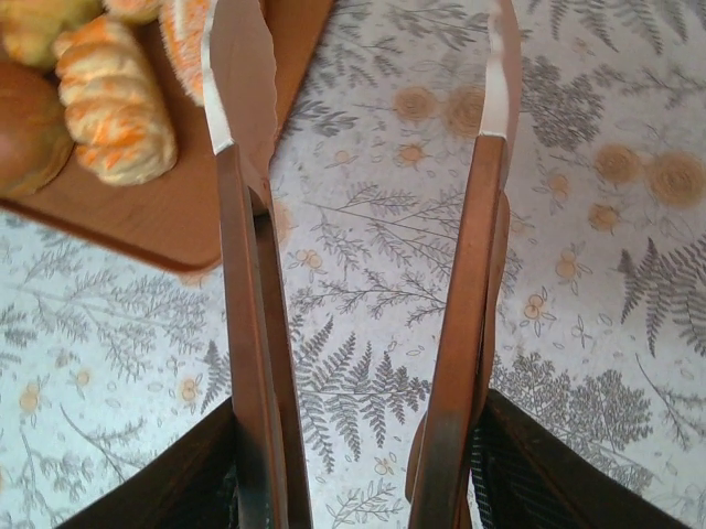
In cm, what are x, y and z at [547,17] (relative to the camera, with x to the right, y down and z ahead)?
(14.1, -18.4, 31.1)

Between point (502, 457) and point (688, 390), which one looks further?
point (688, 390)

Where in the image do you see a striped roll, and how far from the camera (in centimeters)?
(117,98), 27.4 centimeters

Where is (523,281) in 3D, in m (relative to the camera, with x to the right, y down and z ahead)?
(0.113, 0.009, 0.287)

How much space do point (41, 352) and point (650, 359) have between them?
0.416 meters

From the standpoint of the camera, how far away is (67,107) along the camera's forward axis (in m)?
0.276

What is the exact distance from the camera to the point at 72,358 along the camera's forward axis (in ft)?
0.989

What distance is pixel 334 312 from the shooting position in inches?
11.54

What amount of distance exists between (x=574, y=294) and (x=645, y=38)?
19.3cm

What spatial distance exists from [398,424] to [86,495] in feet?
0.713

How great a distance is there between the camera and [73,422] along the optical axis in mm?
296

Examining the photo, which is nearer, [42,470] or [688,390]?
[688,390]

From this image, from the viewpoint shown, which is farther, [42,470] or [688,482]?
[42,470]

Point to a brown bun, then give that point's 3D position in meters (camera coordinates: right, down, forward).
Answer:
(25, 127), at (-0.219, -0.094, 0.283)

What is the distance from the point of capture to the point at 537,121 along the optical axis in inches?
11.83

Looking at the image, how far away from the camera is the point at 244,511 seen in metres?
0.075

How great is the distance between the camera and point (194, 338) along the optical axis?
0.297 meters

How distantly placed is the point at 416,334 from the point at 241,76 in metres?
0.209

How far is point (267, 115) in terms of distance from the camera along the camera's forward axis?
0.400 ft
